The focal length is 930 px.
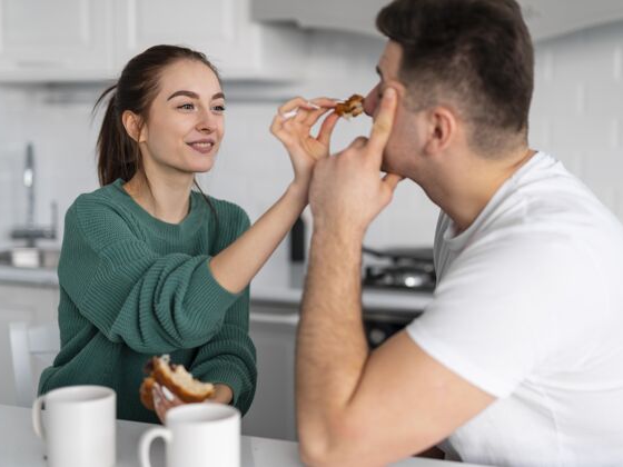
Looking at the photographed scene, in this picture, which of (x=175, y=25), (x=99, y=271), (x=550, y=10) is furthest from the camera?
(x=175, y=25)

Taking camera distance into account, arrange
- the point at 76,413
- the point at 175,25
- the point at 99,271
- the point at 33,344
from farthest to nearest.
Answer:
the point at 175,25
the point at 33,344
the point at 99,271
the point at 76,413

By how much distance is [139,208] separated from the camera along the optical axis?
6.03ft

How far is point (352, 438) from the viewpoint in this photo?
1.24 meters

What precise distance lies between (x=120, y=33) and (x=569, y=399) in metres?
2.49

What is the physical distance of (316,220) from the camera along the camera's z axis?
4.69 feet

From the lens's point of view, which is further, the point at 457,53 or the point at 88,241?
the point at 88,241

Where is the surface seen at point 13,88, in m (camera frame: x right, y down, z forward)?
(-1.23, -0.60, 3.88)

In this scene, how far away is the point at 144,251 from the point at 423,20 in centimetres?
65

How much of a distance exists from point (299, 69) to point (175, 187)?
1.68 m

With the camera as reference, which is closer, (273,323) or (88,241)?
(88,241)

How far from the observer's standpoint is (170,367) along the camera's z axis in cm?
135

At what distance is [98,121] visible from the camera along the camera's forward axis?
3869 millimetres

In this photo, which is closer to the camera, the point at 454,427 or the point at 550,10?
the point at 454,427

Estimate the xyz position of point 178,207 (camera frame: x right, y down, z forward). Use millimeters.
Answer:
(-271, -53, 1903)

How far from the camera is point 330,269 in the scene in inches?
54.1

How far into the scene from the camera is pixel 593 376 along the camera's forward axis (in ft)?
4.41

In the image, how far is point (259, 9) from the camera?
3121 mm

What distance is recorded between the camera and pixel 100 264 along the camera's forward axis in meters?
1.69

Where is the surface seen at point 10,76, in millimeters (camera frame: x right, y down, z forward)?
(-1167, -611, 3625)

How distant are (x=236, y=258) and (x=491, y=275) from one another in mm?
486

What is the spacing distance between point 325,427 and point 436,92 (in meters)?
0.53

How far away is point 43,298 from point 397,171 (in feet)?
6.81
